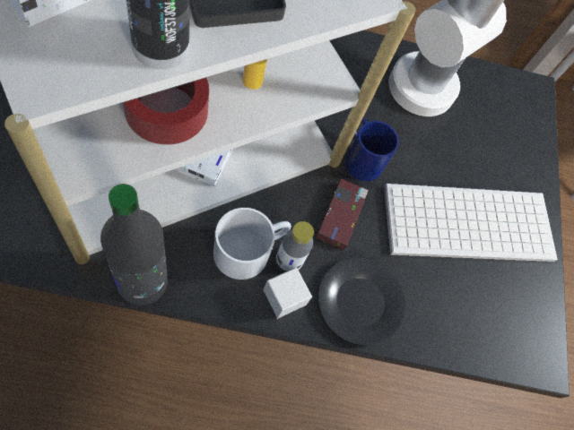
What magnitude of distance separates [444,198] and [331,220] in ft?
0.711

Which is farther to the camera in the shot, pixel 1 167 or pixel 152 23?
pixel 1 167

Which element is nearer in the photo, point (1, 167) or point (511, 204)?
point (1, 167)

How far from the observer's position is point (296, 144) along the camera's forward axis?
100.2 centimetres

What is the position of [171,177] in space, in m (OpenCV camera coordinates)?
(-0.190, -0.061, 0.937)

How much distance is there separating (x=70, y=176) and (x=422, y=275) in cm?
57.5

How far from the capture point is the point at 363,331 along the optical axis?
0.890 metres

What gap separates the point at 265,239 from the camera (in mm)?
913

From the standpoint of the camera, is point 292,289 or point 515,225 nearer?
point 292,289

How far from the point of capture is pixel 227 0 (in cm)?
63.6

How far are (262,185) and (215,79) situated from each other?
21.5 centimetres

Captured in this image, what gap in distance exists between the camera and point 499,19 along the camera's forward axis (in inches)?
36.96

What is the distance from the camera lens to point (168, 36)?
0.546 m

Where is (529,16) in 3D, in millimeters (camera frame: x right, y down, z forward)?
(1088, -891, 2553)

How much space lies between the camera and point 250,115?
798 mm

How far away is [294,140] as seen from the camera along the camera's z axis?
100.5cm

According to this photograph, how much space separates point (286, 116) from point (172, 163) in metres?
0.176
